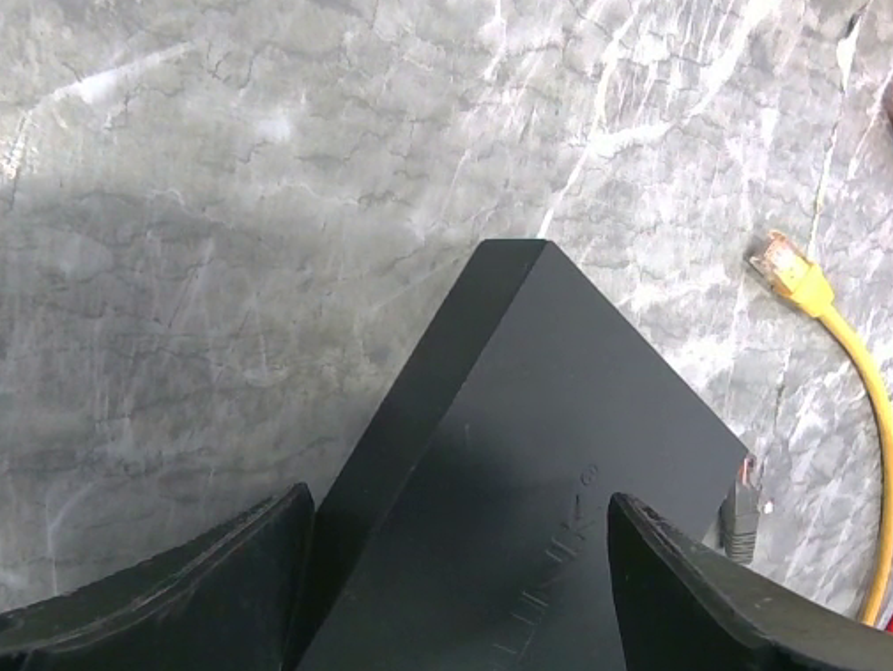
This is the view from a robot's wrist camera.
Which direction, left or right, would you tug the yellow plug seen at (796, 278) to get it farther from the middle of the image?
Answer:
right
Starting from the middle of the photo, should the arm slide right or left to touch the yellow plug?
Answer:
right
